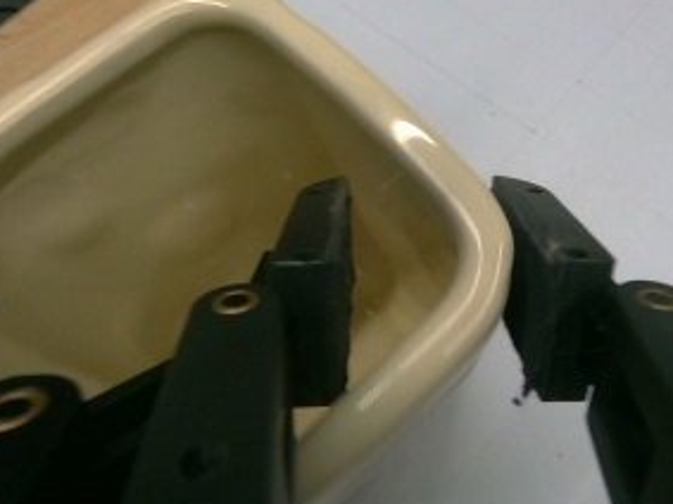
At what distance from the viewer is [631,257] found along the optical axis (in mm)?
168

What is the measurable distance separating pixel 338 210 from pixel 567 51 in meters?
0.157

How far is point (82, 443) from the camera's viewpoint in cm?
6.5

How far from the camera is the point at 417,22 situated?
0.217m

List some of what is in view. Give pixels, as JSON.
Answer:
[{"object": "cup", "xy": [127, 196]}]

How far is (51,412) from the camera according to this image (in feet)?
0.207

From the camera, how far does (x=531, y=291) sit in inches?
3.28

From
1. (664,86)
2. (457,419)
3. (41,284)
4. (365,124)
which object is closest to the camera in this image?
(365,124)

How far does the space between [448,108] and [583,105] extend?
0.053 m

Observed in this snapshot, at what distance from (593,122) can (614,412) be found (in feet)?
0.492

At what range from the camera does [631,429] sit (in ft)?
0.222

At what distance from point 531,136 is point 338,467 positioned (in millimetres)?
155

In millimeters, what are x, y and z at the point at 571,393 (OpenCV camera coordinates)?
(39, 24, 82)

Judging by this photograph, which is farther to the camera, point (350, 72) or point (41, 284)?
point (41, 284)

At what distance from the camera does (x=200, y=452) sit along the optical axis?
0.179 ft

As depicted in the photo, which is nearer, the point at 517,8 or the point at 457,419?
the point at 457,419

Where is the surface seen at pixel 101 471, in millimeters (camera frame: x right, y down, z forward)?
(-29, 27, 67)

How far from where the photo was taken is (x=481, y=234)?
0.089 m
